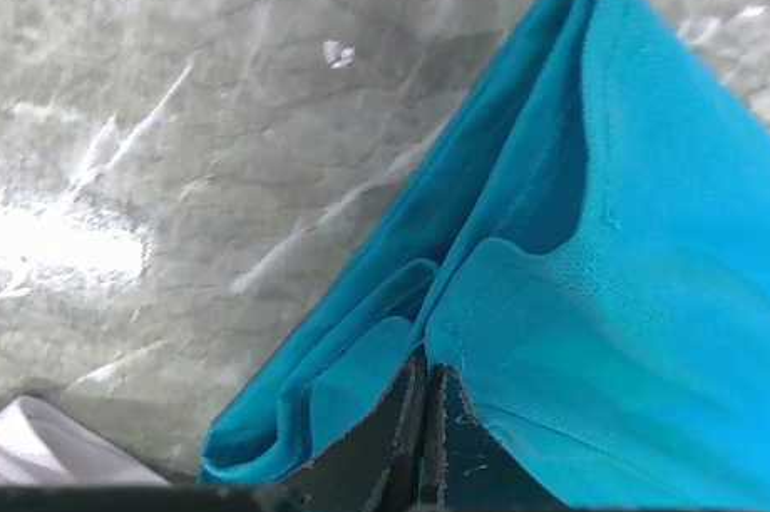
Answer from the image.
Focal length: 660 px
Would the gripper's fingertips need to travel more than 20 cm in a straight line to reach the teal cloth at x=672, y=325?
Nope
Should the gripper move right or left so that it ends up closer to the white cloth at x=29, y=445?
left
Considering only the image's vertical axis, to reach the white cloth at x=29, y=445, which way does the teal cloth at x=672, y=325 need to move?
down
